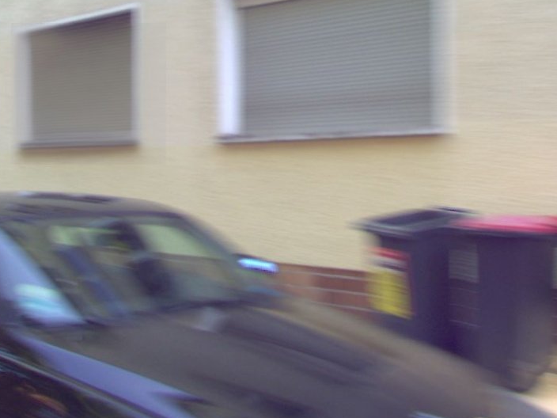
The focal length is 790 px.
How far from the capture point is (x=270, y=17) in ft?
24.3

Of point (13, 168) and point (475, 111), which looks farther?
point (13, 168)

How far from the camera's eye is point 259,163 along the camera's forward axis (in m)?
7.42

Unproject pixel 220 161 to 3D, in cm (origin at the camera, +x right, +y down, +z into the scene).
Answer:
(-57, -47, 773)

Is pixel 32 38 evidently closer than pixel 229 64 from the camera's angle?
No

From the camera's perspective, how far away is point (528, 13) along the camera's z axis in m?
5.66

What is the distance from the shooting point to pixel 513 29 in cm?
578

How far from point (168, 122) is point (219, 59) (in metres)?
0.93

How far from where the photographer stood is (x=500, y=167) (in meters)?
5.91

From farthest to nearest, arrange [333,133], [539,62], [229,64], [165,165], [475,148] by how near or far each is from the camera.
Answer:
[165,165] → [229,64] → [333,133] → [475,148] → [539,62]

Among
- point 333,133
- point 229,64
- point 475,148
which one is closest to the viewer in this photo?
point 475,148

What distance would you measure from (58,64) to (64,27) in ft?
1.86

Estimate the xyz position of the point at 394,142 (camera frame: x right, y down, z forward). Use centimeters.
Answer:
(95, -53, 646)

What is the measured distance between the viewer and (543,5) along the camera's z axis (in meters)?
5.60

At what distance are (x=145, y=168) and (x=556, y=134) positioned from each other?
4.41 metres

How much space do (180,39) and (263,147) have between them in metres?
1.55

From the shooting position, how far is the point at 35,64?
10.1 metres

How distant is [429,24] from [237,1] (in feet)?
7.07

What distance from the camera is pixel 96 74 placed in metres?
9.50

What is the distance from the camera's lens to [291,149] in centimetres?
716

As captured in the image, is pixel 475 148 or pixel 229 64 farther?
pixel 229 64

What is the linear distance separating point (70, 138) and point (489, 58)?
5.58m

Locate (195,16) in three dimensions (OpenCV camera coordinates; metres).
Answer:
(-0.84, -1.90, 7.86)
